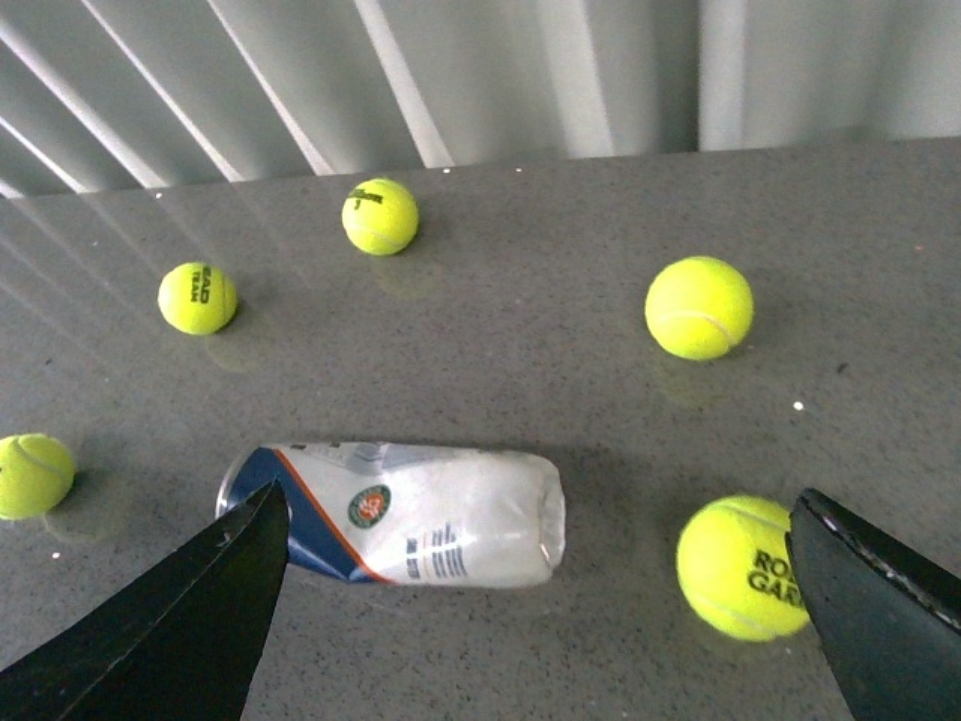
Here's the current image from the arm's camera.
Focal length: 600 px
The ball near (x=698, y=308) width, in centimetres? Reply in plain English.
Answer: Best guess: 6.6cm.
